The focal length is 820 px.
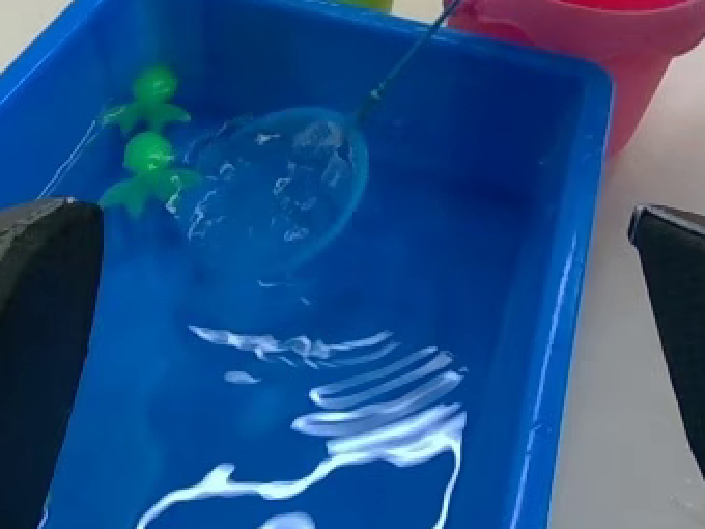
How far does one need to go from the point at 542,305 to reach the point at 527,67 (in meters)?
0.098

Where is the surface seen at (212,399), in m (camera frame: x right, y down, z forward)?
(-0.043, 0.041, 0.255)

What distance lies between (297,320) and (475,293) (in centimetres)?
6.3

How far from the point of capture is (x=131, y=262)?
28.5 centimetres

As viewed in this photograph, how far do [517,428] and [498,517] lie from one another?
21 mm

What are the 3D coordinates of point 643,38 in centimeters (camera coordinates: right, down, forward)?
(10.3, -8.0, 28.1)

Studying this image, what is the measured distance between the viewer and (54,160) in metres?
0.282

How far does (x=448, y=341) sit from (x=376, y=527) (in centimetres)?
6.6

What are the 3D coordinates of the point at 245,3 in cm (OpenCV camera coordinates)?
(-4.0, -9.6, 29.2)

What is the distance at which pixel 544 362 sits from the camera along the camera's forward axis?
0.200 m

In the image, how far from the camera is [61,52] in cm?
27.0

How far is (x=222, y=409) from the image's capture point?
9.99 inches

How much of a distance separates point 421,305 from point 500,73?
8.5 cm

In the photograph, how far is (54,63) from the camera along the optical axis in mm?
269

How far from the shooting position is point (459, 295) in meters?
0.285

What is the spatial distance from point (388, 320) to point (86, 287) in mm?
190

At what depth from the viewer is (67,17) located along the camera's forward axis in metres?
0.281

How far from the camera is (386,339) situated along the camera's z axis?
27.3 centimetres
